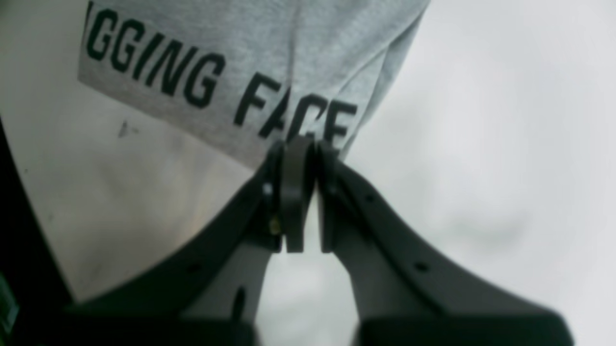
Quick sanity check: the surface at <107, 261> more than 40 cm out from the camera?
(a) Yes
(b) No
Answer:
(b) No
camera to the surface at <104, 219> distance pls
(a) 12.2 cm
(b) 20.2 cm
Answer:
(b) 20.2 cm
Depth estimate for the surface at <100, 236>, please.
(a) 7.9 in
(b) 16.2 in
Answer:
(a) 7.9 in
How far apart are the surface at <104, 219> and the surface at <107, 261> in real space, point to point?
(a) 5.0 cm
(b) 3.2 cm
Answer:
(b) 3.2 cm
